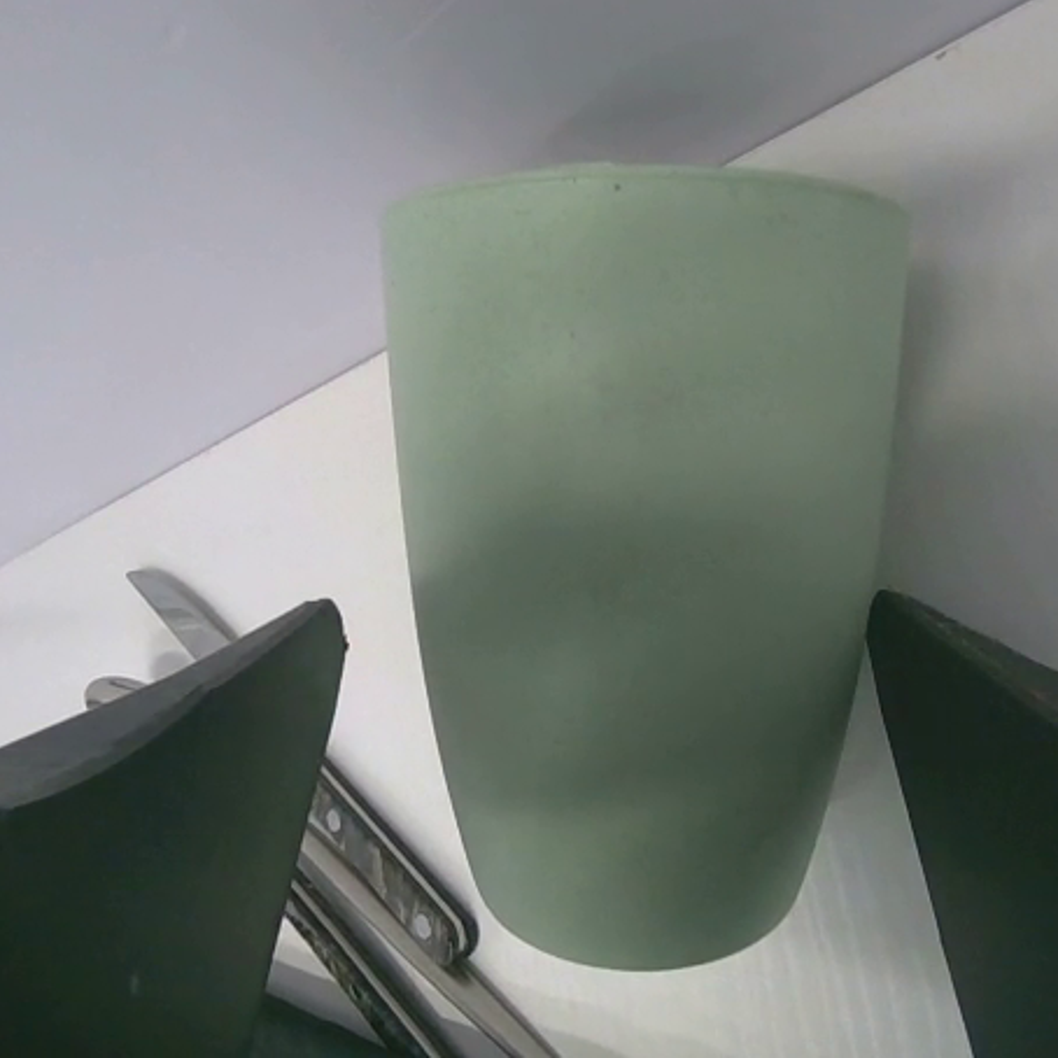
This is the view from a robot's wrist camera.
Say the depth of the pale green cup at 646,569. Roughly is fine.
About 11 cm
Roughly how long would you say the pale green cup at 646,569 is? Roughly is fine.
About 10 cm
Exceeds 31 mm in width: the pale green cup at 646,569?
Yes
